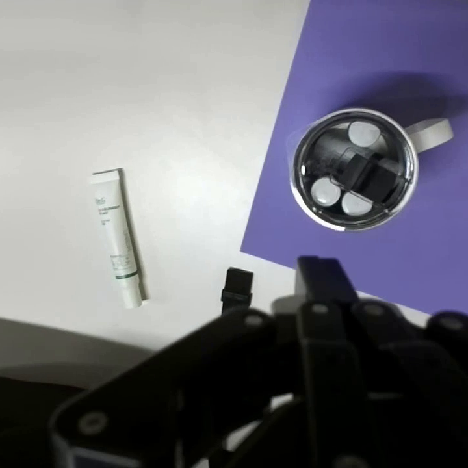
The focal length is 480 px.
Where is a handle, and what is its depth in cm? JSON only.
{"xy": [430, 135], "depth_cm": 33.3}
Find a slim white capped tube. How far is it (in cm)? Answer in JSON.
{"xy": [116, 237], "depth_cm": 48.4}
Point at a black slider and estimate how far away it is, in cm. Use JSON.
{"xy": [376, 179], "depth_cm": 33.2}
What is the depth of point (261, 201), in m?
0.455
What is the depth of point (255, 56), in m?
0.422
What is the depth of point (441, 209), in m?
0.418
